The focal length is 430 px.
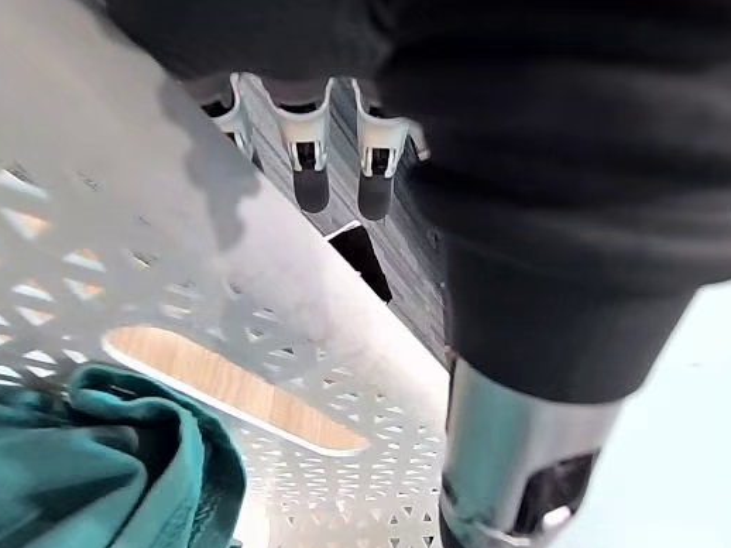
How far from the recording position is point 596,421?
0.073m

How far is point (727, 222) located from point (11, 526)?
20.4cm

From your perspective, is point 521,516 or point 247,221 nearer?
point 521,516

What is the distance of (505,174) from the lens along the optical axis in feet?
0.169

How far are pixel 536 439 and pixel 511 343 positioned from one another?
20mm

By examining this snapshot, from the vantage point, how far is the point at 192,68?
0.230 ft

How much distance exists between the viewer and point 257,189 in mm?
93

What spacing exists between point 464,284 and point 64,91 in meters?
0.075

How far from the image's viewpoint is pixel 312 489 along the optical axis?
25.3cm

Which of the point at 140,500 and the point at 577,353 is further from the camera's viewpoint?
the point at 140,500

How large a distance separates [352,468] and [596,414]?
180 mm

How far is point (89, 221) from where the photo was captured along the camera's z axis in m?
0.099

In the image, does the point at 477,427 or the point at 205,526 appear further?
the point at 205,526

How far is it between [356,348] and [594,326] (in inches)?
3.43

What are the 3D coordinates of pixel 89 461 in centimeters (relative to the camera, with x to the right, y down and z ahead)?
(-9.7, 6.6, 14.8)

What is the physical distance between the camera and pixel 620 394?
0.071 meters

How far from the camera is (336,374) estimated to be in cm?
14.8

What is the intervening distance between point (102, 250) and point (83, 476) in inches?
3.72

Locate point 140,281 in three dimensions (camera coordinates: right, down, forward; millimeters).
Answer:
(-61, 2, 115)

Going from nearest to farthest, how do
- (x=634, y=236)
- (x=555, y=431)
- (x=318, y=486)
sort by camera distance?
(x=634, y=236) → (x=555, y=431) → (x=318, y=486)

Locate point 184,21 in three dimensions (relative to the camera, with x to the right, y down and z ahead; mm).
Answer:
(-26, -35, 61)

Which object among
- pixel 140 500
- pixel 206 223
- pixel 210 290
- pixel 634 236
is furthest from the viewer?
pixel 140 500

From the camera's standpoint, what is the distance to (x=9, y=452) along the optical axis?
14.2 centimetres
